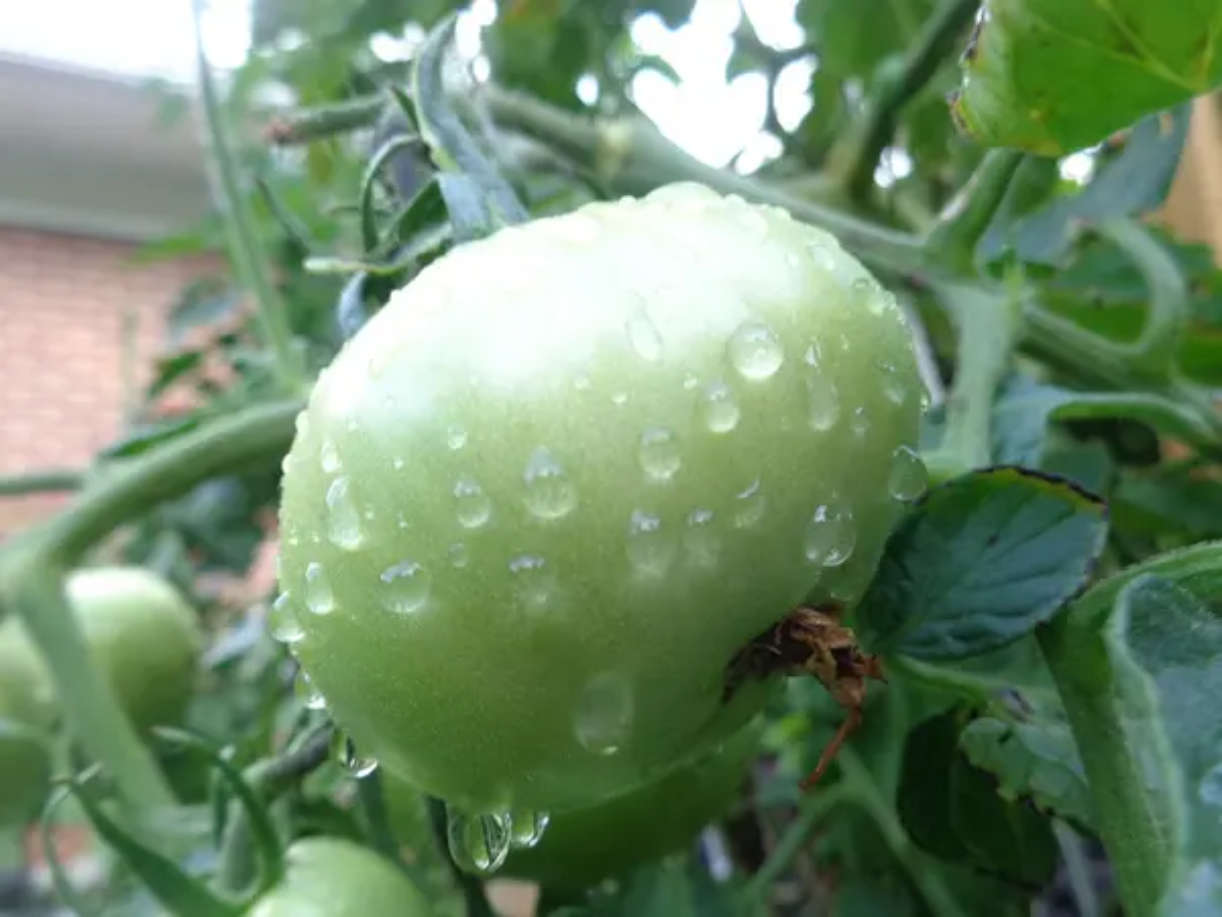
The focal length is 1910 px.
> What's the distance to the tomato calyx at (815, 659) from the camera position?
Maybe 19.3 centimeters.
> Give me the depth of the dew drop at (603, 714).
Estimated at 18.3 centimeters.
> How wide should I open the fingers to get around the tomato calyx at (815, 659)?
It measures about 1.5 centimeters.
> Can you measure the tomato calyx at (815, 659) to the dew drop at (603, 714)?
Best guess: 2.4 centimeters.
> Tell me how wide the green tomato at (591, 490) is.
About 6.5 centimeters, judging by the image.
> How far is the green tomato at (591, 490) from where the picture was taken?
Roughly 17.5 centimeters from the viewpoint.
